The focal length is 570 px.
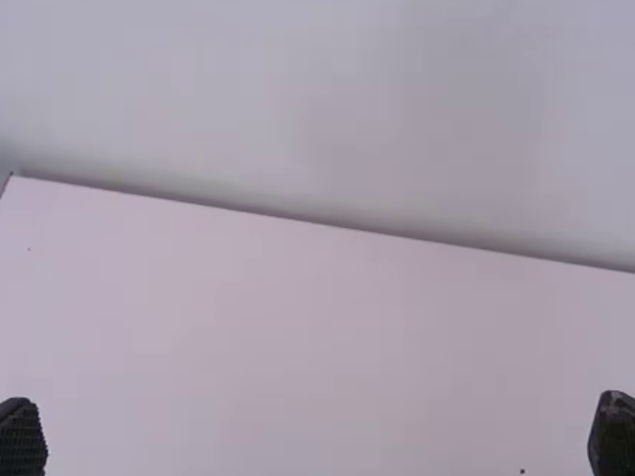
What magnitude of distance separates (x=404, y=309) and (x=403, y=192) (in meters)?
0.087

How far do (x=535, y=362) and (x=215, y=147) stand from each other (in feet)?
0.895

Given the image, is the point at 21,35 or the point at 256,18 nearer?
the point at 256,18

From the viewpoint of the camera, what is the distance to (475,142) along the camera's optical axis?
375 millimetres

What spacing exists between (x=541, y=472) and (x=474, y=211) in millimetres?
185

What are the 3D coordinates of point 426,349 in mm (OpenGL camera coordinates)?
(75, -77, -399)

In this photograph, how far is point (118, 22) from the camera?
0.319 m

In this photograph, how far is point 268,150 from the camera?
40.1cm

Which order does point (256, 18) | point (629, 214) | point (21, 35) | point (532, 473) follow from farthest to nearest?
point (629, 214) → point (532, 473) → point (21, 35) → point (256, 18)

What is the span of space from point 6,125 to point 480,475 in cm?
40.1

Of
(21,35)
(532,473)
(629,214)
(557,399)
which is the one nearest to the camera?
(21,35)

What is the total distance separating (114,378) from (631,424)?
1.071ft

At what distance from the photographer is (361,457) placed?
35.4 cm

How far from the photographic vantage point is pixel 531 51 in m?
0.312

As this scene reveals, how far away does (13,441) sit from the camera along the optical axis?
87 mm

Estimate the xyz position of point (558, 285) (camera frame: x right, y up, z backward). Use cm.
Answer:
(18.7, -3.6, -44.5)

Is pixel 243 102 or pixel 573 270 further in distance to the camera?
pixel 573 270

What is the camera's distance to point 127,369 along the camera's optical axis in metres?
0.359

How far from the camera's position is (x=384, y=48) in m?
0.318

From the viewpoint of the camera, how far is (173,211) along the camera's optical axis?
0.426m

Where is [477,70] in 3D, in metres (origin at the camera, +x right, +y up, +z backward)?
(0.092, 0.097, -0.326)

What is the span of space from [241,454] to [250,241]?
0.150 m

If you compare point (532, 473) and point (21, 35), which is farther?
point (532, 473)
